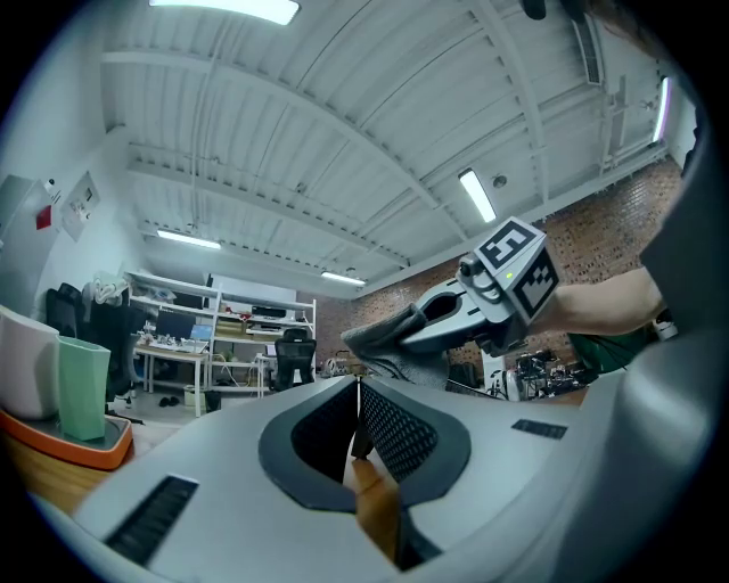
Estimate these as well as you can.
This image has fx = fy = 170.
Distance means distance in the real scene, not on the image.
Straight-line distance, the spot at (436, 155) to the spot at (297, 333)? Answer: 293 cm.
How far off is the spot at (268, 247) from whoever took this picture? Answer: 346 cm.
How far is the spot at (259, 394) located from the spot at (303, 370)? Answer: 136 cm.
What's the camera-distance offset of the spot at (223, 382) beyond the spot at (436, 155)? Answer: 55 cm.
